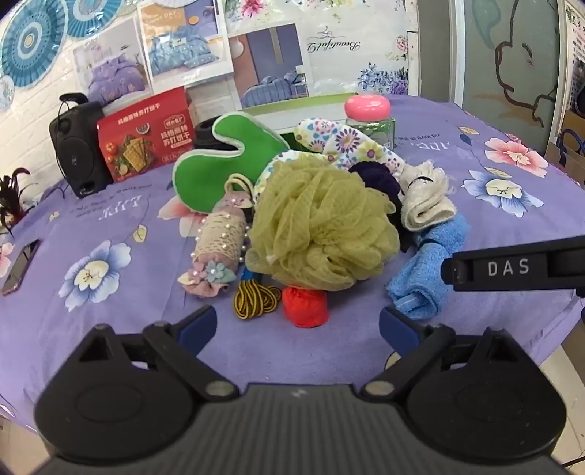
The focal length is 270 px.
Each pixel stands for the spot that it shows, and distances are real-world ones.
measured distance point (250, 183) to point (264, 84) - 424 mm
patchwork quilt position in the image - No patchwork quilt in this image
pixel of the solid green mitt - (227, 160)
